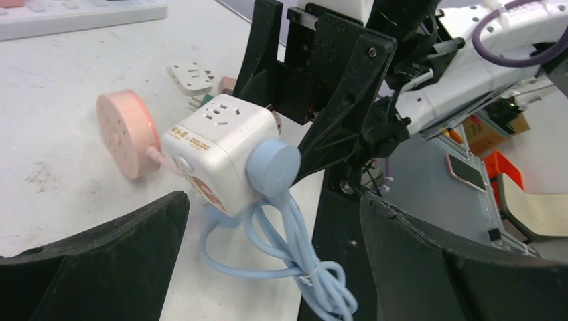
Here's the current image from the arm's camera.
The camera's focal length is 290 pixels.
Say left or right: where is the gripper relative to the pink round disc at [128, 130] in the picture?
right
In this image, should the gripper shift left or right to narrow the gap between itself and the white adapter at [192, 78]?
left
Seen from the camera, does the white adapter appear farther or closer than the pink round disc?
farther
